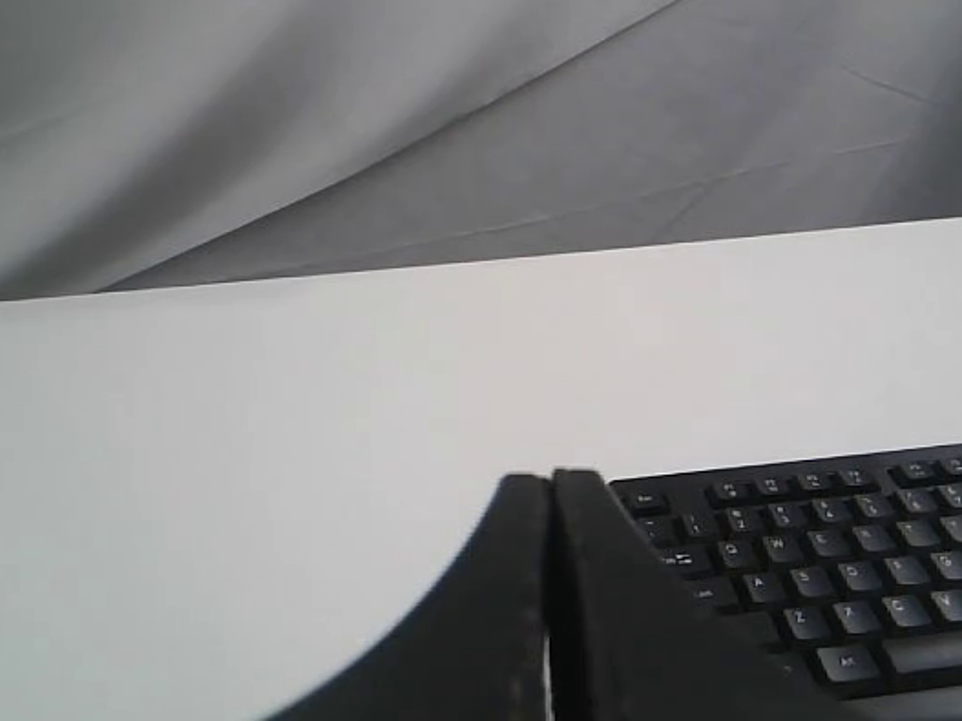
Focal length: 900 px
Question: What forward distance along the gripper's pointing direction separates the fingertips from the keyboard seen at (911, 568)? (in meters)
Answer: 0.189 meters forward.

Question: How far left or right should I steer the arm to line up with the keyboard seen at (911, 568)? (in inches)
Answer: Looks like 5.4 inches right.

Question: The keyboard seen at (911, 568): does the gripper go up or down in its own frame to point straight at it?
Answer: Shift down.

